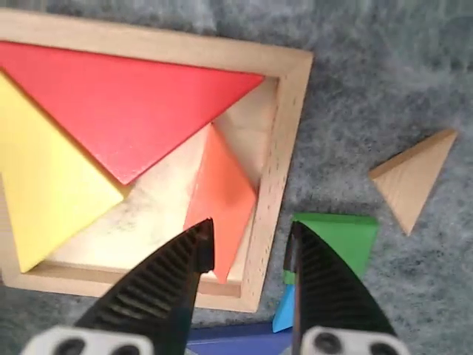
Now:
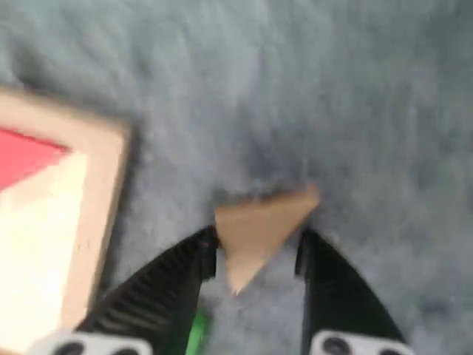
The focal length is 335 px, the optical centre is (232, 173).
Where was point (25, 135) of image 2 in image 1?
[230, 73]
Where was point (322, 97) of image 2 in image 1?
out of view
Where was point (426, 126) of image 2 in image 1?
out of view
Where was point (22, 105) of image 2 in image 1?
[229, 46]
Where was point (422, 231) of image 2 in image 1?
out of view
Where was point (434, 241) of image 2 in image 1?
out of view
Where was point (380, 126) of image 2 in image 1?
out of view
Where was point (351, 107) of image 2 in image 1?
out of view
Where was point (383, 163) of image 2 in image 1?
out of view
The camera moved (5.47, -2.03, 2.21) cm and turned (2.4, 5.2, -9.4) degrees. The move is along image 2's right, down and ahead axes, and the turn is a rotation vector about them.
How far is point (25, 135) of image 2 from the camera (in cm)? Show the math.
Same point in image 1: (230, 73)
Lens distortion: small
With the camera's turn undone = (230, 73) rotated by (-2.4, -5.2, 9.4) degrees = (215, 86)
Parallax in x = 215 - 25 = 190 px
Pixels from centre = 215 - 232 = -17 px
Depth = (focal length * move right - pixels from centre * move ahead) / parallax = (335 * 5.47 - (-17) * 2.21) / 190 = (1832.45 - (-37.57)) / 190 = 1870.02 / 190 = 9.8 cm
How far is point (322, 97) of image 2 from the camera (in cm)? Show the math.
Same point in image 1: out of view, so can't triangulate
Depth by eye: about 10.0 cm
